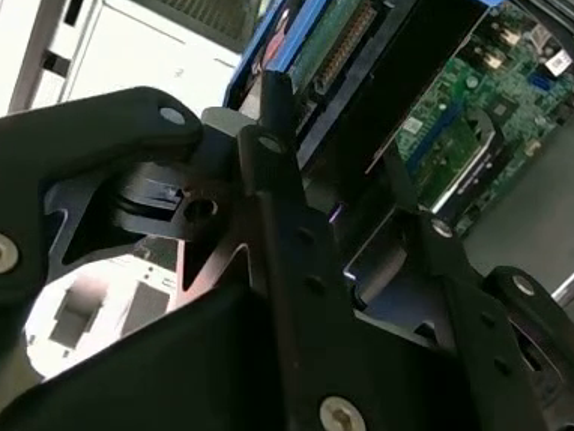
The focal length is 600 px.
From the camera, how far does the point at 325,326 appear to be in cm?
7.8

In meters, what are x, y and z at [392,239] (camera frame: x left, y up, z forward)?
(-0.023, -0.005, 0.131)

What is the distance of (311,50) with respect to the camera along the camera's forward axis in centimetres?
14.9

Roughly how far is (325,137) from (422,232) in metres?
0.032

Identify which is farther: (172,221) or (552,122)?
(552,122)

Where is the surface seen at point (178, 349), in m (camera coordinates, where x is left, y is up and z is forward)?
(0.013, -0.016, 0.074)

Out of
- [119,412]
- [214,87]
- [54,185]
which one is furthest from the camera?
[214,87]

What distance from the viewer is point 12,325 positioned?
0.069m

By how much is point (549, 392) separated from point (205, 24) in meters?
0.254

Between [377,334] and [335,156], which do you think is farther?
[335,156]

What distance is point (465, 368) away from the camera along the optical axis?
0.085m

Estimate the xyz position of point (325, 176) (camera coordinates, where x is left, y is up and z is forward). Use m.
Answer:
(-0.009, 0.009, 0.141)

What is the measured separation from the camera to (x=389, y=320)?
120 millimetres

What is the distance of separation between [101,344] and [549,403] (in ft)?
1.926

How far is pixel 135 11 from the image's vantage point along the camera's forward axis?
0.285 meters

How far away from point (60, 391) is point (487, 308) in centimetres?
6.8

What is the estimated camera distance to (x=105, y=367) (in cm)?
6.8

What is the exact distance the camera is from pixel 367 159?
0.140 meters

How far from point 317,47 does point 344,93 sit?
2.1 centimetres

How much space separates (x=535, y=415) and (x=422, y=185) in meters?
0.381

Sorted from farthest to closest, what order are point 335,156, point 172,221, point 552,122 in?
point 552,122 > point 335,156 > point 172,221

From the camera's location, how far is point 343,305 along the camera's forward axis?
8.4cm

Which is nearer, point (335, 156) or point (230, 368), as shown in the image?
point (230, 368)
